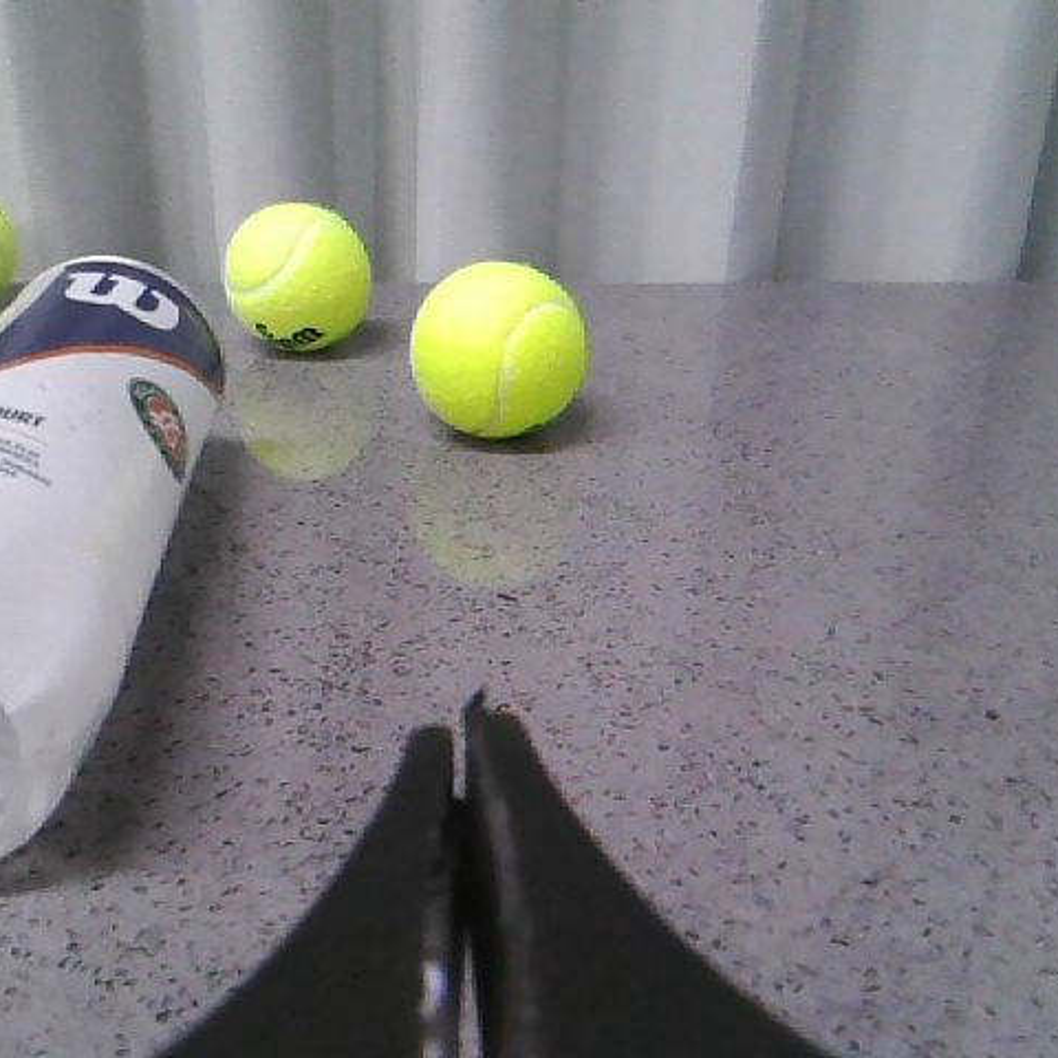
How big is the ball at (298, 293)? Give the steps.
Actual span ≈ 6.6 cm
Edge pixels: (298, 203), (298, 349)
Span in the image = 349 - 203 = 146 px
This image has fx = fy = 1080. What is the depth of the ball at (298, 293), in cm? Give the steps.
Depth = focal length * actual span / span in the image = 1080 * 6.6 / 146 = 48.8 cm
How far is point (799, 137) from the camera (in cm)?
63.1
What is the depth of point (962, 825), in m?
0.233
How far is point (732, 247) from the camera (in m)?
0.640
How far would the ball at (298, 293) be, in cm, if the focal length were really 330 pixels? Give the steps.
Depth = focal length * actual span / span in the image = 330 * 6.6 / 146 = 14.9 cm
